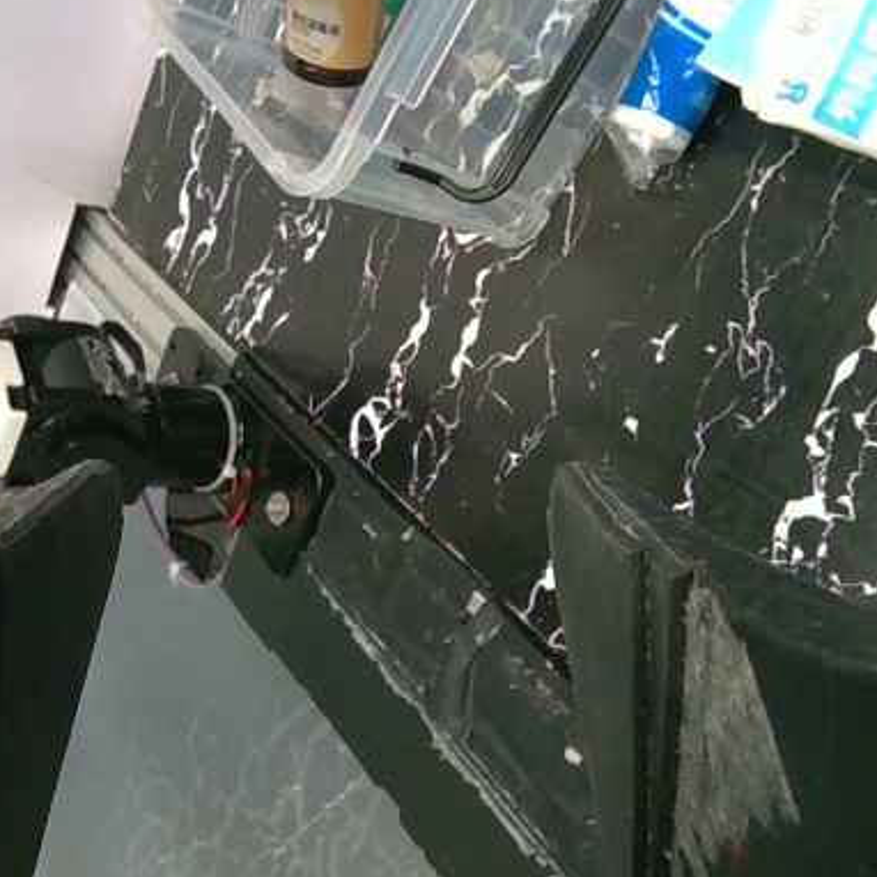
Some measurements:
The lateral shift required before the jaws line up with the brown bottle near (x=331, y=12) is 0.4 inches to the left.
